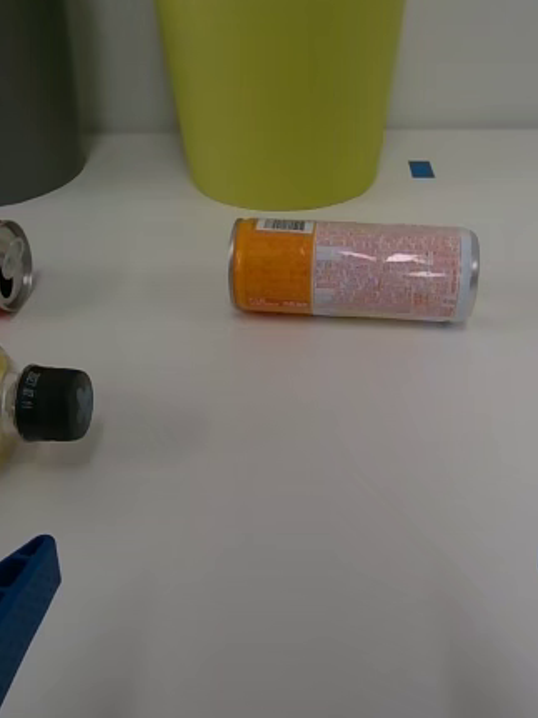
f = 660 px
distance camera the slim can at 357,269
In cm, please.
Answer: 34.4 centimeters.
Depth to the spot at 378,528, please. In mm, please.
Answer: 261 millimeters.
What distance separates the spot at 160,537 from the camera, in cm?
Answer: 26.2 centimeters.
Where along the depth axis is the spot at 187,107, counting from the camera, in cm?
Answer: 47.9 centimeters.
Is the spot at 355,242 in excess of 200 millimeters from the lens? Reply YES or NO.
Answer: YES.
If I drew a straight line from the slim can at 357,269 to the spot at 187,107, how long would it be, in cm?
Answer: 21.9 centimeters.
